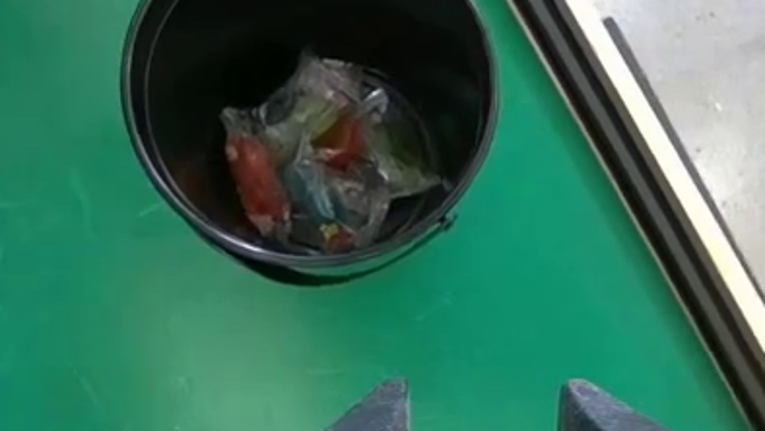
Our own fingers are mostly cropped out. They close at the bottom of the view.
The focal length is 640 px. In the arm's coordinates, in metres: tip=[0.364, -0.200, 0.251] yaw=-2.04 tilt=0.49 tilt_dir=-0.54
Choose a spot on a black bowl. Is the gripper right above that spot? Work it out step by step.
Black bowl: pixel (230, 22)
Going straight down, the gripper lands at: (443, 398)
Error right in the image ~ -0.102 m
Error up in the image ~ 0.172 m
Image right, in the arm's axes = (cos(yaw), sin(yaw)) = (cos(-2.04), sin(-2.04)) = (-0.452, -0.892)
Image up, in the arm's axes = (-sin(yaw), cos(yaw)) = (0.892, -0.452)
Move = error right * image right + error up * image up = -0.102 * (-0.452, -0.892) + 0.172 * (0.892, -0.452) = (0.200, 0.013) m
Target = tip + move = (0.364, -0.200) + (0.200, 0.013) = (0.564, -0.187) m
Distance to move = sqrt(0.200**2 + 0.013**2) = 0.200 m
Lined up (within 0.02 m)? 0.200 >= 0.02, so no
